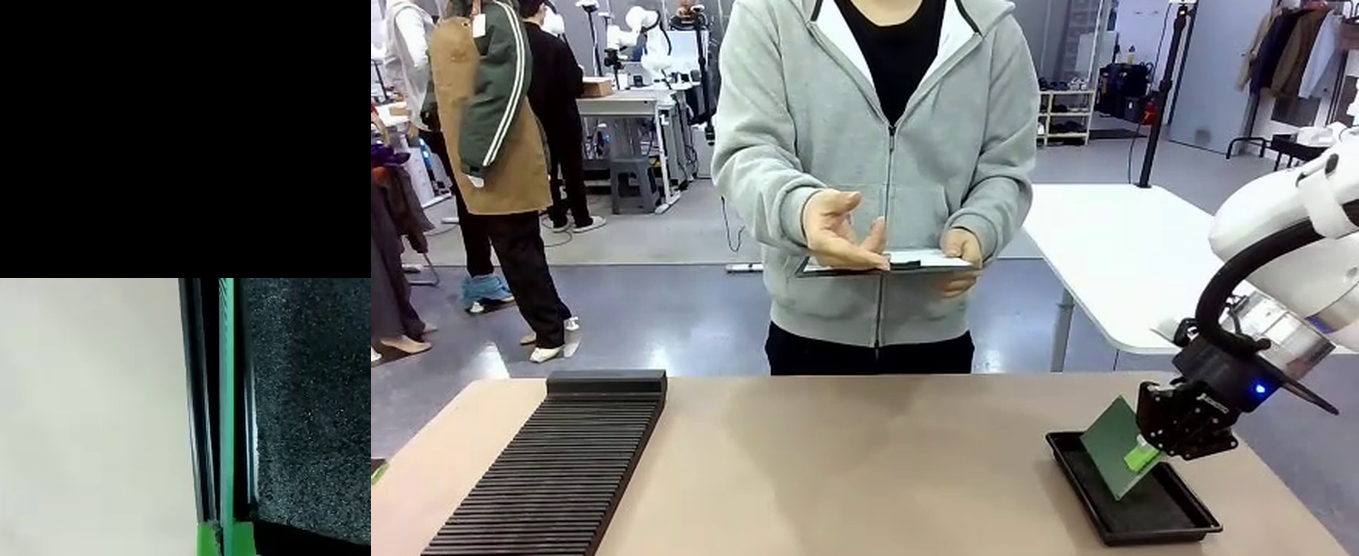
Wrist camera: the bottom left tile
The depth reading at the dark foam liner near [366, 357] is 17.7cm.
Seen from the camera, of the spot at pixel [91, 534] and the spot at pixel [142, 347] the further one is the spot at pixel [91, 534].
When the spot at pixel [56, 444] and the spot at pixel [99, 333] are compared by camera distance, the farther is the spot at pixel [56, 444].
